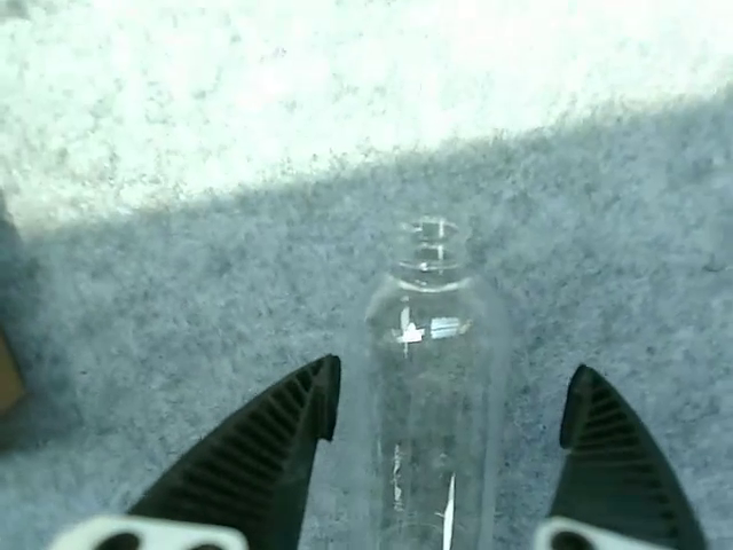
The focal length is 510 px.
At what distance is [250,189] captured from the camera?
0.463 feet

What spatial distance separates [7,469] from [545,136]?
202mm

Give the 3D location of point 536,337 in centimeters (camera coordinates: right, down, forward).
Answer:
(4.7, 1.9, 15.5)

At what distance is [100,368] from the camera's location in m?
0.161

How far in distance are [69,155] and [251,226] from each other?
5.1 centimetres

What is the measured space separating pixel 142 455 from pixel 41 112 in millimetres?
109

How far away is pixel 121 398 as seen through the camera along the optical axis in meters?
0.164

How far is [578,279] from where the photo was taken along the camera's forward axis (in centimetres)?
14.9

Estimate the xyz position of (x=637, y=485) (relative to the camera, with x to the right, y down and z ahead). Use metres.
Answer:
(0.041, 0.034, 0.083)

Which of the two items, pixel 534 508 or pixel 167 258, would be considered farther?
pixel 534 508

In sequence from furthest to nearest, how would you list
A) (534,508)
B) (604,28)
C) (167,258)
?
(534,508), (167,258), (604,28)

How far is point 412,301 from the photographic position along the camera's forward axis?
14.9cm

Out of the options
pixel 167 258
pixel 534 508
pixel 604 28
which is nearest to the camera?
pixel 604 28

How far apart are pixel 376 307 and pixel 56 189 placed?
9.4cm

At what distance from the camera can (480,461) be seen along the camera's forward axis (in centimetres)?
16.9

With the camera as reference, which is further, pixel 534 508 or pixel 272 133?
pixel 534 508

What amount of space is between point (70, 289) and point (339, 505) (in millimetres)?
110

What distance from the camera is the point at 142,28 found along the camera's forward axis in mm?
128

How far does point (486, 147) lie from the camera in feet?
0.448

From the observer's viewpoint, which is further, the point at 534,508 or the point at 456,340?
the point at 534,508

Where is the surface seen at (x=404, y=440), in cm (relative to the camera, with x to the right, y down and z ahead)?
(0.8, 5.2, 16.2)

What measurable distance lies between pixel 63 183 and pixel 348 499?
0.429ft

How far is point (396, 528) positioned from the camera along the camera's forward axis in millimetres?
176
